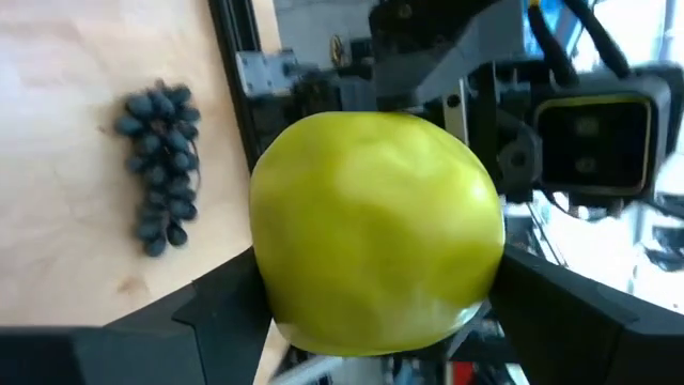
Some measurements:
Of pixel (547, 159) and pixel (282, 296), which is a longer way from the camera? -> pixel (547, 159)
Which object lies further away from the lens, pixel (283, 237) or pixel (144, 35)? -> pixel (144, 35)
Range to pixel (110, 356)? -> roughly 4.2 centimeters
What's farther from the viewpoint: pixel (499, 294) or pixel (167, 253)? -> pixel (167, 253)
